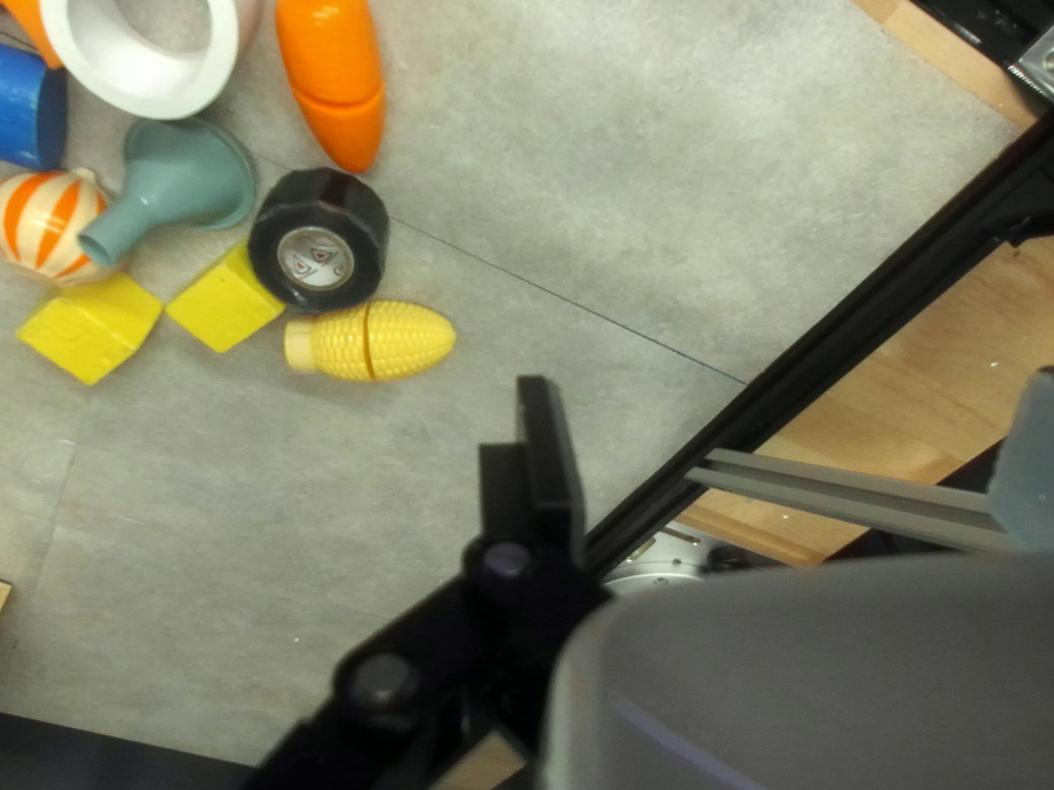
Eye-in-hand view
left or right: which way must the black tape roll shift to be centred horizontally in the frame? Right.
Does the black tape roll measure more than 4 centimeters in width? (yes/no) Yes.
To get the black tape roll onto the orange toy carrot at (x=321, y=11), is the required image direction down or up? Up.
